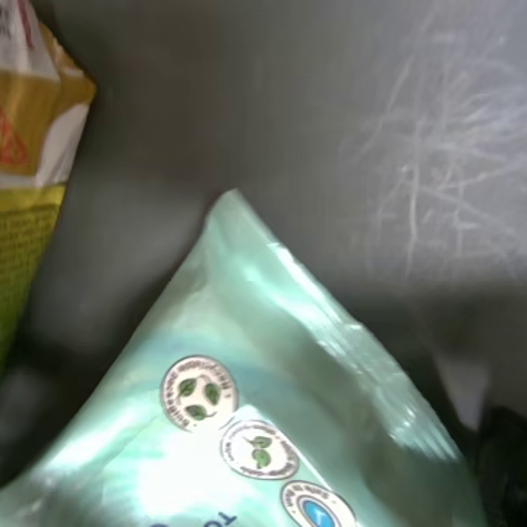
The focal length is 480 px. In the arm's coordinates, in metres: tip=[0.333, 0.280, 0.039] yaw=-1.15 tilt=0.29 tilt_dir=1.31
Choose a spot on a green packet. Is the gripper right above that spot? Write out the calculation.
Green packet: at (255, 423)
Spot straight below the gripper: (217, 427)
Error right in the picture ≈ 0.008 m
Error up in the picture ≈ 0.002 m
Picture right, in the arm's axes = (cos(yaw), sin(yaw)) = (cos(-1.15), sin(-1.15)) = (0.408, -0.913)
Picture up, in the arm's axes = (-sin(yaw), cos(yaw)) = (0.913, 0.408)
Move = error right · picture right + error up · picture up = 0.008 · (0.408, -0.913) + 0.002 · (0.913, 0.408) = (0.005, -0.006) m
Goal = tip + move = (0.333, 0.280) + (0.005, -0.006) = (0.338, 0.274) m
Distance to move = √(0.005² + (-0.006)²) = 0.008 m
Lined up (within 0.02 m)? 0.008 < 0.02, so yes
